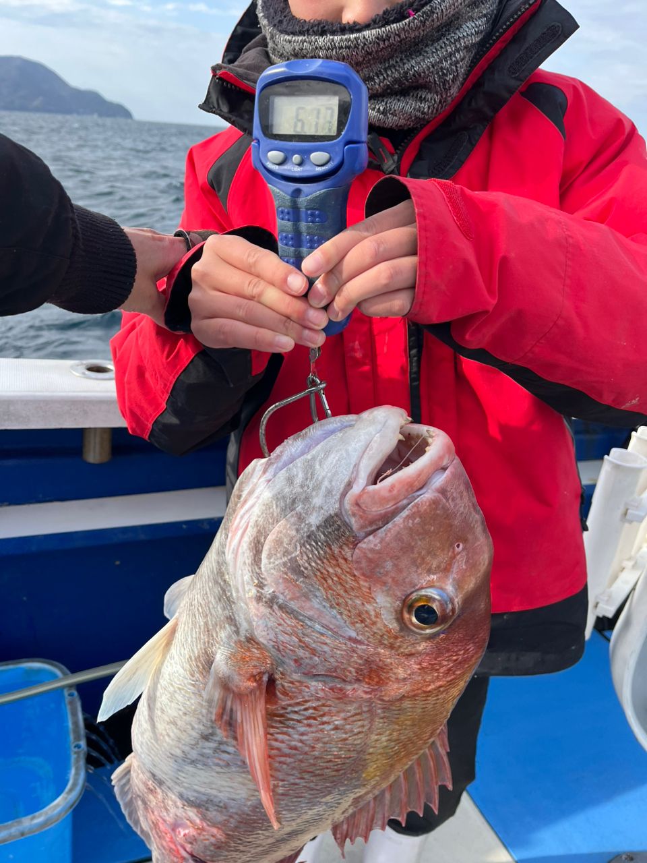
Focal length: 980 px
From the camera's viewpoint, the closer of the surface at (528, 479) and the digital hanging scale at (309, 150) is the digital hanging scale at (309, 150).
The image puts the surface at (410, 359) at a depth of 77.3 cm.
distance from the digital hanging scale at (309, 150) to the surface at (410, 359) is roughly 23.8 cm
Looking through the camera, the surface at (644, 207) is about 71.5 cm away.
